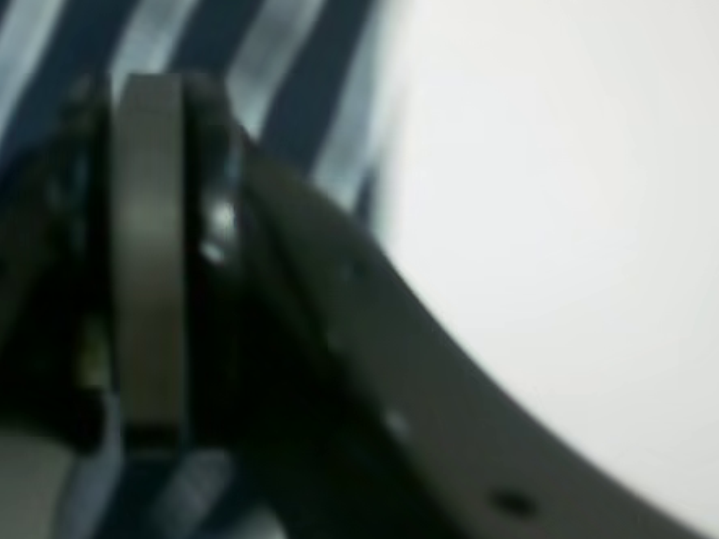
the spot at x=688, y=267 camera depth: 25.0 centimetres
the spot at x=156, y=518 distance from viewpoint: 21.7 centimetres
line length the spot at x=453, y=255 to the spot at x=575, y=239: 3.3 centimetres
